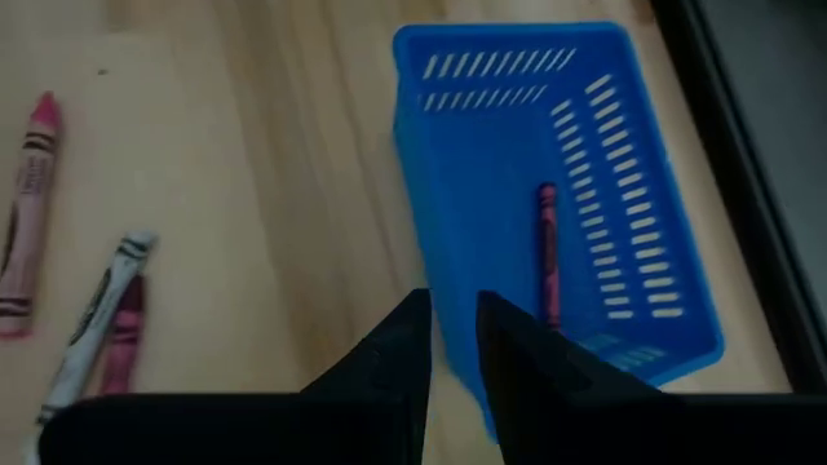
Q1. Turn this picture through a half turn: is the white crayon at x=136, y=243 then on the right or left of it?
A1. Right

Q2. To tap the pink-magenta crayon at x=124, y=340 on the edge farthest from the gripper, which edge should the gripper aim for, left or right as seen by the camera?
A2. Left

